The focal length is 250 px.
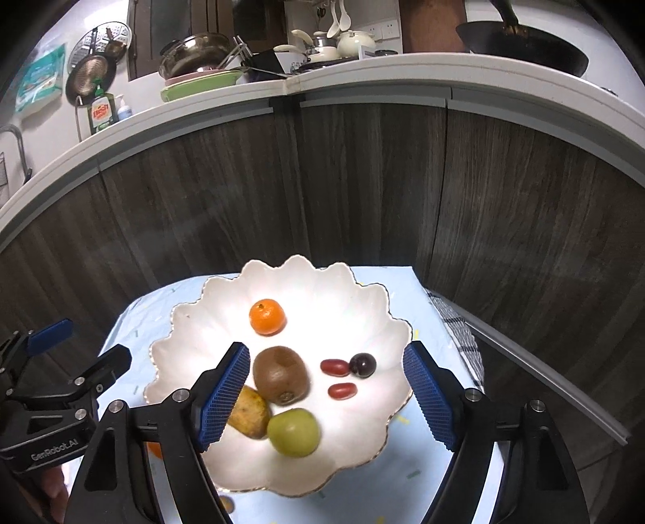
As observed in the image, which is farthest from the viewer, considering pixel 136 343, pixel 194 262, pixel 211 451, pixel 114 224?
pixel 194 262

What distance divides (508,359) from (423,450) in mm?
259

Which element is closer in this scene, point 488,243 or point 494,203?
point 494,203

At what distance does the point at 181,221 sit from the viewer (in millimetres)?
457

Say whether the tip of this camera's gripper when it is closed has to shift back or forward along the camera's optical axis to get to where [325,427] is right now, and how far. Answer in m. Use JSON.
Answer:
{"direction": "forward", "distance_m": 0.084}

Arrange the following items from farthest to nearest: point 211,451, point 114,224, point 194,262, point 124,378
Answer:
1. point 194,262
2. point 114,224
3. point 124,378
4. point 211,451

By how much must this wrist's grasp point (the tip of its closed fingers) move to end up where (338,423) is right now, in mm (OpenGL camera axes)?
(11, -107, -85)

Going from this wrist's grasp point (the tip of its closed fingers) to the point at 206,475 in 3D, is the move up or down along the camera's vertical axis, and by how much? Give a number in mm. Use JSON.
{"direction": "down", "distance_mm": 17}

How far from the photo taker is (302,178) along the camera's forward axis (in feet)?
1.928

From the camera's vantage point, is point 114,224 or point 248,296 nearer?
point 248,296

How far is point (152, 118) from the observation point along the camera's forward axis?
297mm

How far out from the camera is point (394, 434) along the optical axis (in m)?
0.204

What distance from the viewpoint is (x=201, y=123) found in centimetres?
38.1

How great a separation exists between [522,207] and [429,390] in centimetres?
27.6

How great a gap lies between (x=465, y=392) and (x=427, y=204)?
33.0 cm

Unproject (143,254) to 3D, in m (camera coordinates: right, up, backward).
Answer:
(-0.389, 0.050, -0.426)

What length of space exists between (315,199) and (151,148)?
0.397 m

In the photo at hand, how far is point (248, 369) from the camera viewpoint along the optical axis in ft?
0.364

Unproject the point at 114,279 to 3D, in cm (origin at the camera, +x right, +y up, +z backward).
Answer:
(-46.0, -0.5, -39.7)

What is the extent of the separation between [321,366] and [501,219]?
11.35 inches

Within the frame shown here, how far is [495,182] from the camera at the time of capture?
0.240 m

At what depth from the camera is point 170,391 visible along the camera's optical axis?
0.688ft

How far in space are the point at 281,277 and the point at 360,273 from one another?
5.33 inches

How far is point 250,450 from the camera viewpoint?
194mm

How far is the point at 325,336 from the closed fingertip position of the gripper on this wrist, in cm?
18.0

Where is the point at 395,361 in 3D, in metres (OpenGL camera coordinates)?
(0.067, -0.081, -0.223)

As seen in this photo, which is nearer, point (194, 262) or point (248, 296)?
point (248, 296)
